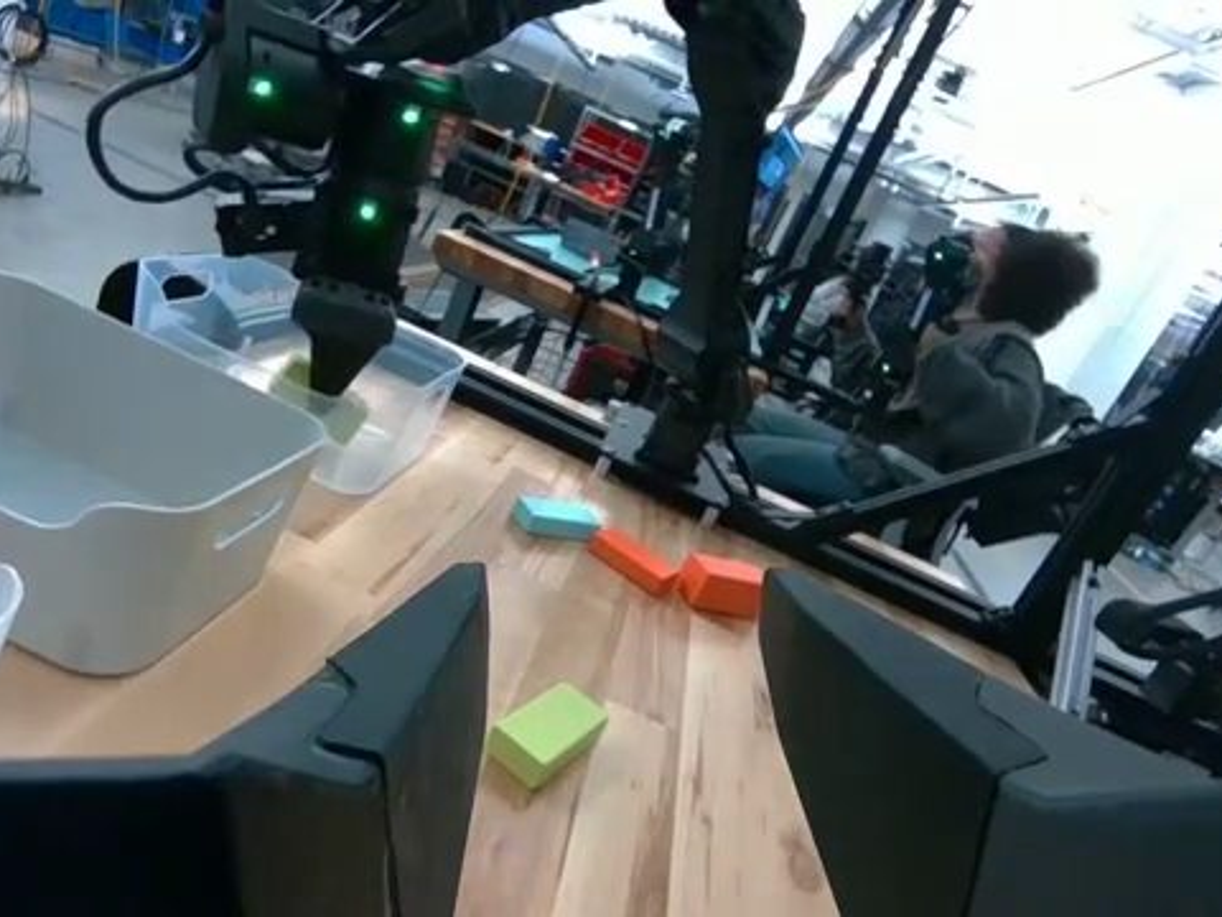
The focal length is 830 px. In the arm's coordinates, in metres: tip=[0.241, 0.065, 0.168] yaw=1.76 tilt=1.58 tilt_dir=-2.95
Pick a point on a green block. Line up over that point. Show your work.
Green block: at (543, 737)
Going straight down, the gripper lands: below the image
Offset right in the image ≈ 0.043 m
Offset up in the image ≈ 0.197 m
Image right, in the arm's axes = (cos(yaw), sin(yaw)) = (cos(1.76), sin(1.76)) = (-0.188, 0.982)
Image up, in the arm's axes = (-sin(yaw), cos(yaw)) = (-0.982, -0.188)
Move = offset right * image right + offset up * image up = 0.043 * (-0.188, 0.982) + 0.197 * (-0.982, -0.188) = (-0.202, 0.005) m
Target = tip + move = (0.241, 0.065) + (-0.202, 0.005) = (0.039, 0.070) m
Distance to move = sqrt((-0.202)^2 + 0.005^2) = 0.202 m
Lined up already (within 0.02 m)? 0.202 >= 0.02, so no
